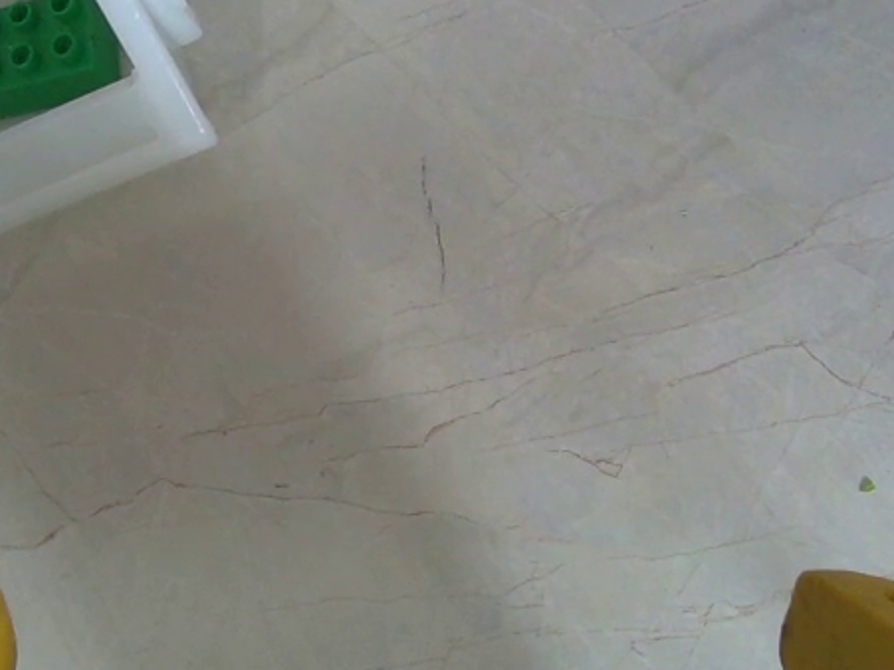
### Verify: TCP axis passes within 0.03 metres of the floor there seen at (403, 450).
no

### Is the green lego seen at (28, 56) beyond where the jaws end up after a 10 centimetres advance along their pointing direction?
yes

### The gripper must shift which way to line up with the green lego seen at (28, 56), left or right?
left

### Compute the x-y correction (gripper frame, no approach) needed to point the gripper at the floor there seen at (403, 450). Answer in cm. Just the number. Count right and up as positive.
[0.4, -7.0]

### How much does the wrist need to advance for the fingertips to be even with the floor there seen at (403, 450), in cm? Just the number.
13.3

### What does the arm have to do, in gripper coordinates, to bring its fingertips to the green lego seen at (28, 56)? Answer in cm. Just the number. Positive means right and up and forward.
[-12.3, 3.8, 20.8]

